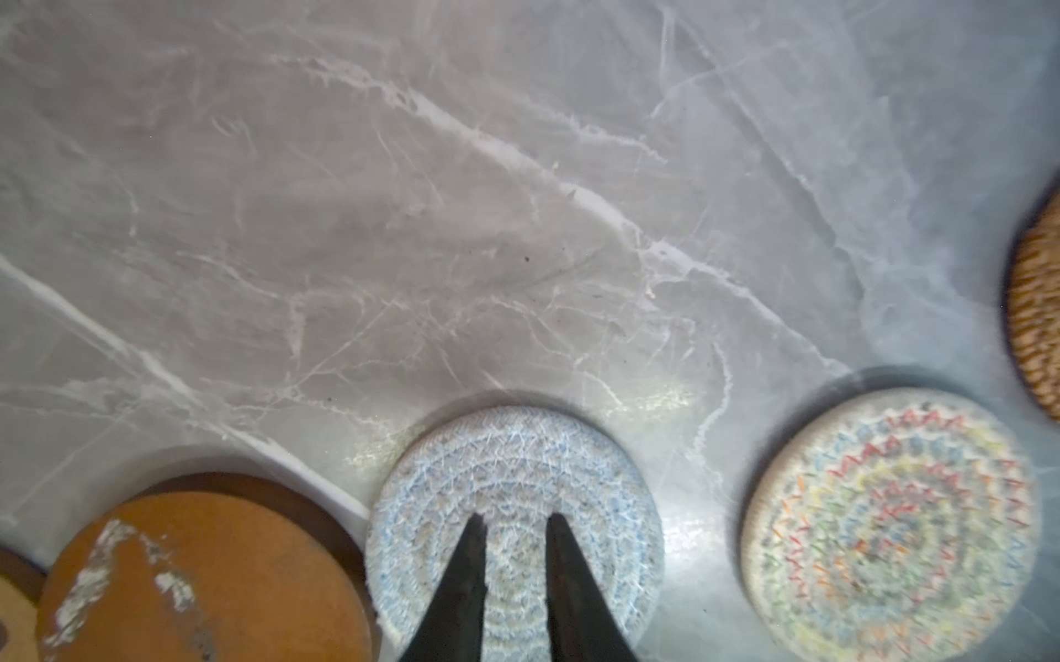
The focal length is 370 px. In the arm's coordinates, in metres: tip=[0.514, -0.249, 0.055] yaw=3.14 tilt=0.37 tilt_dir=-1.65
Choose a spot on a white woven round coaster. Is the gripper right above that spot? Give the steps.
White woven round coaster: pixel (517, 465)
Where the gripper would land: (510, 478)
Offset right in the image ~ 0.002 m
Offset up in the image ~ 0.004 m
Image right, in the arm's axes = (cos(yaw), sin(yaw)) = (cos(3.14), sin(3.14)) = (-1.000, 0.002)
Image up, in the arm's axes = (-sin(yaw), cos(yaw)) = (-0.002, -1.000)
Move = offset right * image right + offset up * image up = 0.002 * (-1.000, 0.002) + 0.004 * (-0.002, -1.000) = (-0.002, -0.004) m
Target = tip + move = (0.514, -0.249) + (-0.002, -0.004) = (0.512, -0.253) m
Distance to move = sqrt((-0.002)**2 + (-0.004)**2) = 0.004 m
Lined up (within 0.02 m)? 0.004 < 0.02, so yes
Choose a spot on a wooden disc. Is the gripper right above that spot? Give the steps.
Wooden disc: pixel (193, 577)
Where the gripper would land: (510, 478)
Offset right in the image ~ -0.104 m
Offset up in the image ~ -0.029 m
Image right, in the arm's axes = (cos(yaw), sin(yaw)) = (cos(3.14), sin(3.14)) = (-1.000, 0.002)
Image up, in the arm's axes = (-sin(yaw), cos(yaw)) = (-0.002, -1.000)
Move = offset right * image right + offset up * image up = -0.104 * (-1.000, 0.002) + (-0.029) * (-0.002, -1.000) = (0.104, 0.029) m
Target = tip + move = (0.514, -0.249) + (0.104, 0.029) = (0.618, -0.220) m
Distance to move = sqrt(0.104**2 + 0.029**2) = 0.108 m
Lined up (within 0.02 m)? 0.108 >= 0.02, so no
